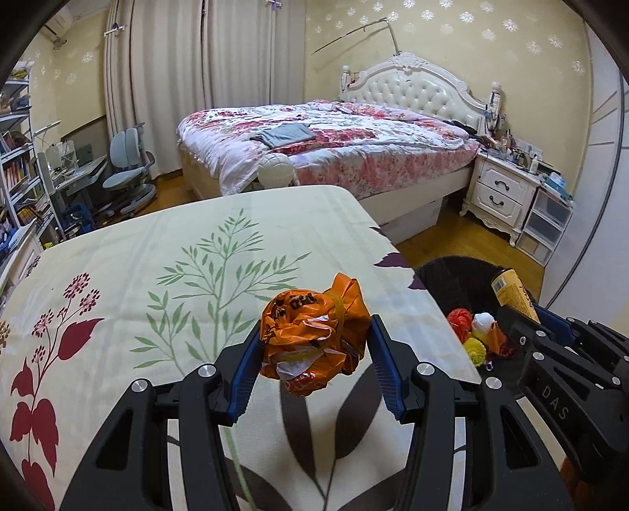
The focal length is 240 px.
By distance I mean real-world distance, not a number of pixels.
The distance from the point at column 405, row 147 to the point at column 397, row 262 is 0.85m.
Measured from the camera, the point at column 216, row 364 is 0.08m away.
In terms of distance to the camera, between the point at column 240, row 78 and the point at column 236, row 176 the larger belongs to the point at column 240, row 78.
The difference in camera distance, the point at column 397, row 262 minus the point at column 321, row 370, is 0.18m.
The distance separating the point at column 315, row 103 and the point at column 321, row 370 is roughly 2.49m.
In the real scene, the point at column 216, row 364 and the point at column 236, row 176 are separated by 0.63m, point to point.
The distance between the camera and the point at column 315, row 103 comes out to 1.99m.
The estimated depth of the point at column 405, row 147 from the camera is 0.89m.
